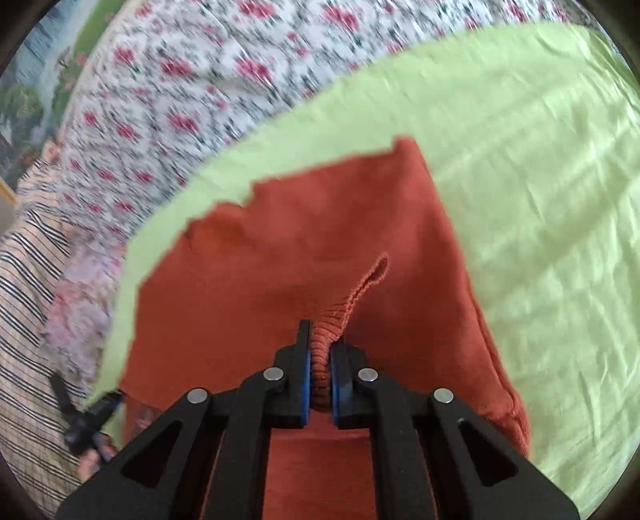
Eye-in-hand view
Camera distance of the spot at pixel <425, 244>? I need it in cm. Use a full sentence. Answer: Seen from the camera, the spot at pixel <425, 244> lies at a depth of 14.5 centimetres.
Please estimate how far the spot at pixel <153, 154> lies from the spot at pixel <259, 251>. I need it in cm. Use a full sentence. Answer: The actual distance between the spot at pixel <153, 154> and the spot at pixel <259, 251> is close to 33.8 centimetres.
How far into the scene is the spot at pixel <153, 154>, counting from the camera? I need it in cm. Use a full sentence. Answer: The scene depth at the spot at pixel <153, 154> is 35.4 centimetres.
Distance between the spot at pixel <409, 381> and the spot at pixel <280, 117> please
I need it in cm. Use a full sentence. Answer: The straight-line distance between the spot at pixel <409, 381> and the spot at pixel <280, 117> is 36.5 centimetres.
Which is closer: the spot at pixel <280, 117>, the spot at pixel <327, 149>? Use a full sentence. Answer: Comparing the spot at pixel <280, 117> and the spot at pixel <327, 149>, the smaller distance from the camera belongs to the spot at pixel <327, 149>.
